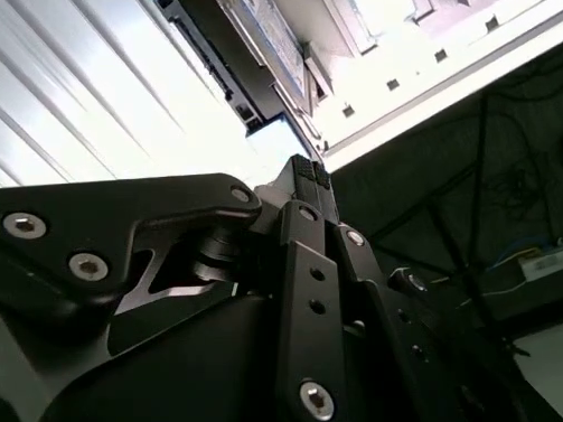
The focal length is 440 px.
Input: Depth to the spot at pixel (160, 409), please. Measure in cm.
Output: 6.0 cm
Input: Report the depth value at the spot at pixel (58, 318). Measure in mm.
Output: 68 mm
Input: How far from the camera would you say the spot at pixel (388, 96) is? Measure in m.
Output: 0.354 m
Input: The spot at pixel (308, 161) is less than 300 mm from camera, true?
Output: yes
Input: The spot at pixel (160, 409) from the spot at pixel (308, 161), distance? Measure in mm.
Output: 116 mm
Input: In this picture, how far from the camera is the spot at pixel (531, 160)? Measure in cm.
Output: 129.4 cm
